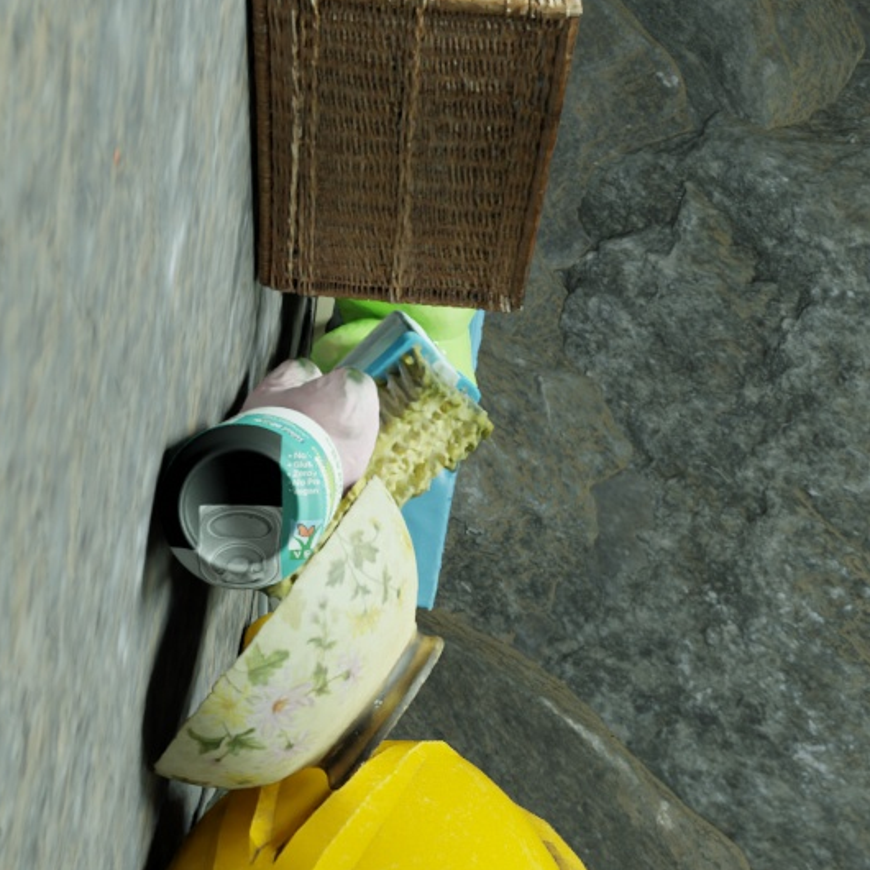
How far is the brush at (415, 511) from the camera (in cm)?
69.2
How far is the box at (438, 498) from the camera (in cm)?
112.3
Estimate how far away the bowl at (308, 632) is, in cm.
59.3
